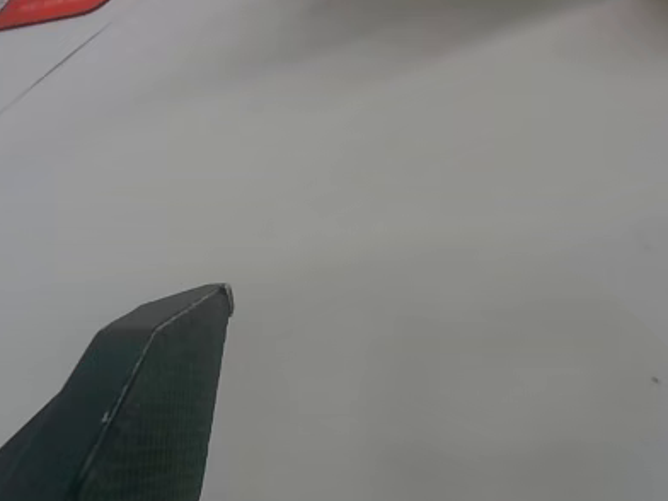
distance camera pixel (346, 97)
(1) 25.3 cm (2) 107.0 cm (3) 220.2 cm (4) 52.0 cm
1
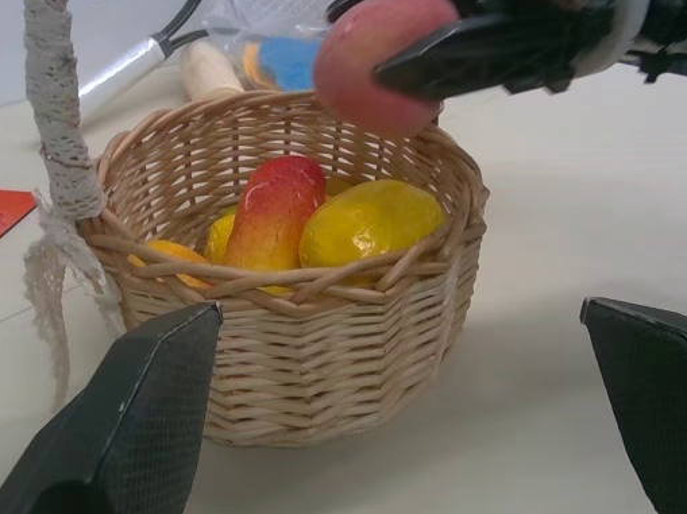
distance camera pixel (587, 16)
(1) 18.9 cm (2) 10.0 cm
1
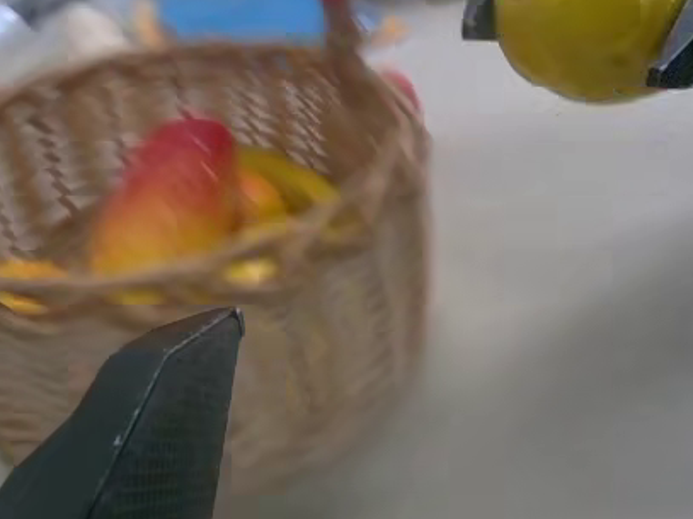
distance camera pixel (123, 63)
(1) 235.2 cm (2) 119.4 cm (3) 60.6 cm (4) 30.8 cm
4
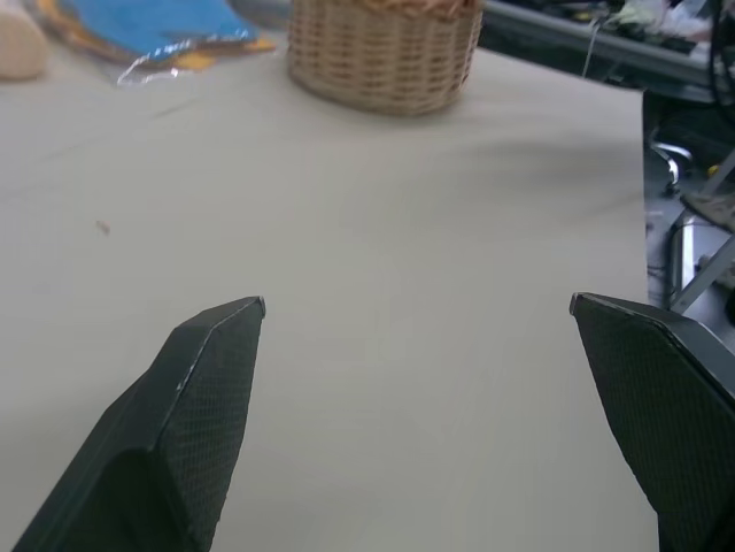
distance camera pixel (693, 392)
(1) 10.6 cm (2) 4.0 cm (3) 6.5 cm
3
